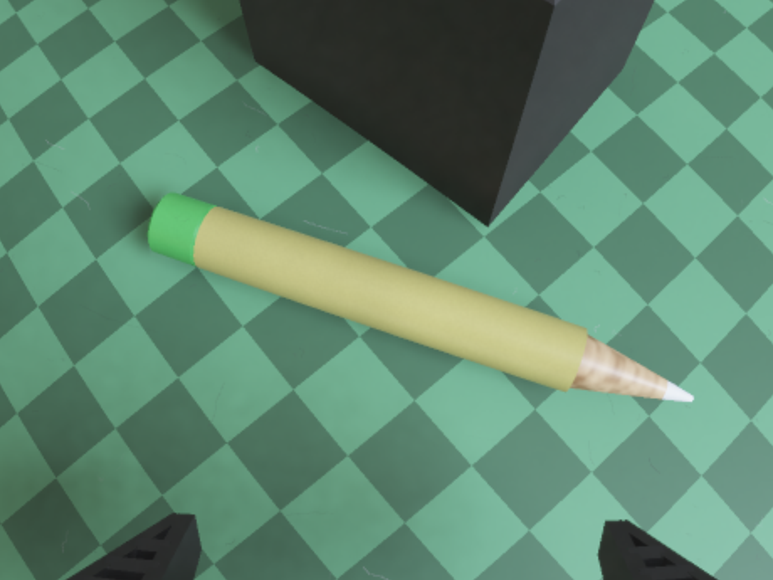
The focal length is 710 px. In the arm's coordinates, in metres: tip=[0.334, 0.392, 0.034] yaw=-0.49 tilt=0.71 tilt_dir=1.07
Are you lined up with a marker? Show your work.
Marker: at (397, 300)
Spot straight below the gripper: (397, 538)
Offset right in the image ≈ -0.001 m
Offset up in the image ≈ 0.056 m
Image right, in the arm's axes = (cos(yaw), sin(yaw)) = (cos(-0.49), sin(-0.49)) = (0.882, -0.471)
Image up, in the arm's axes = (-sin(yaw), cos(yaw)) = (0.471, 0.882)
Move = offset right × image right + offset up × image up = -0.001 × (0.882, -0.471) + 0.056 × (0.471, 0.882) = (0.025, 0.050) m
New position = tip + move = (0.334, 0.392) + (0.025, 0.050) = (0.359, 0.442) m
Distance to move = √(0.025² + 0.050²) = 0.056 m
Lined up (within 0.02 m)? 0.056 ≥ 0.02, so no
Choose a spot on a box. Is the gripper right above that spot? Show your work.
Box: at (451, 21)
Spot straight below the gripper: (397, 538)
Offset right in the image ≈ 0.008 m
Offset up in the image ≈ 0.094 m
Image right, in the arm's axes = (cos(yaw), sin(yaw)) = (cos(-0.49), sin(-0.49)) = (0.882, -0.471)
Image up, in the arm's axes = (-sin(yaw), cos(yaw)) = (0.471, 0.882)
Move = offset right × image right + offset up × image up = 0.008 × (0.882, -0.471) + 0.094 × (0.471, 0.882) = (0.051, 0.079) m
New position = tip + move = (0.334, 0.392) + (0.051, 0.079) = (0.385, 0.471) m
Distance to move = √(0.051² + 0.079²) = 0.094 m
Lined up (within 0.02 m)? 0.094 ≥ 0.02, so no
